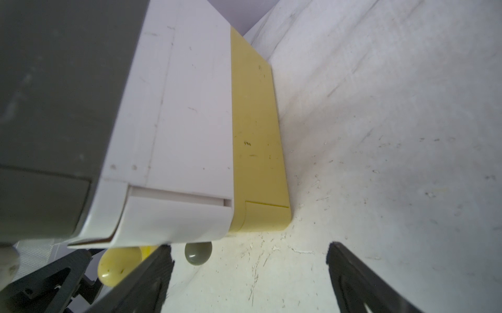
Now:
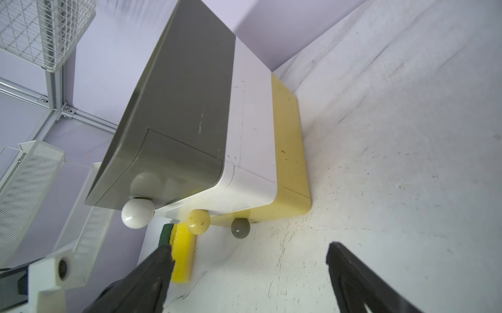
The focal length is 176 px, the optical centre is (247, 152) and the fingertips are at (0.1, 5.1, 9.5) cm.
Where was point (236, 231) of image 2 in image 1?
[191, 257]
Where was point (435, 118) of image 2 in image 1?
[485, 79]
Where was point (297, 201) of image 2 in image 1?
[269, 216]
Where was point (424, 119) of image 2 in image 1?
[465, 81]
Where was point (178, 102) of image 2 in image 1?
out of view
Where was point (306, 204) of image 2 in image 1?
[283, 217]
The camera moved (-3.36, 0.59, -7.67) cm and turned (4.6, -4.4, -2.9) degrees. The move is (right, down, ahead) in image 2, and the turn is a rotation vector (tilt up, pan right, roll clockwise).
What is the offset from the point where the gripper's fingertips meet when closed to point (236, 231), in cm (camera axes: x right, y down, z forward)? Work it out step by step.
Same point in image 1: (191, 257)
Lens distortion: small
With the camera's turn undone = (191, 257) rotated by (-4.6, 4.4, 2.9) degrees = (197, 272)
Shift in y = 272 − 231 = 41 px
Pixels from centre = 272 − 152 = 120 px
Depth = (focal length × move down − pixels from centre × move ahead) ÷ shift = (176 × 0.59 − 120 × (-7.67)) ÷ 41 = (103.84 − (-920.4)) ÷ 41 = 1024.24 ÷ 41 = 25.0 cm
Right of the camera ≈ -1.6 cm
Down from the camera ≈ 10.5 cm
From the fingertips = (right, down, depth) − fingertips = (-1.6, 10.5, 25.0) − (0.1, 5.1, 9.5) = (-1.7, 5.4, 15.5) cm
Is that point where the fingertips would close? no
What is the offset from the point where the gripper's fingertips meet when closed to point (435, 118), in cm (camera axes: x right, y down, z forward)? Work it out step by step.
Same point in image 1: (485, 79)
Lens distortion: small
With the camera's turn undone = (485, 79) rotated by (-4.6, 4.4, 2.9) degrees = (523, 101)
Shift in x = 523 − 435 = 88 px
Pixels from centre = 523 − 247 = 276 px
Depth = (focal length × move right − pixels from centre × move ahead) ÷ shift = (176 × (-3.36) − 276 × (-7.67)) ÷ 88 = (-591.36 − (-2116.92)) ÷ 88 = 1525.56 ÷ 88 = 17.3 cm
Right of the camera ≈ 18.5 cm
Down from the camera ≈ -3.1 cm
From the fingertips = (right, down, depth) − fingertips = (18.5, -3.1, 17.3) − (0.1, 5.1, 9.5) = (18.4, -8.2, 7.8) cm
Is that point where the fingertips would close? no
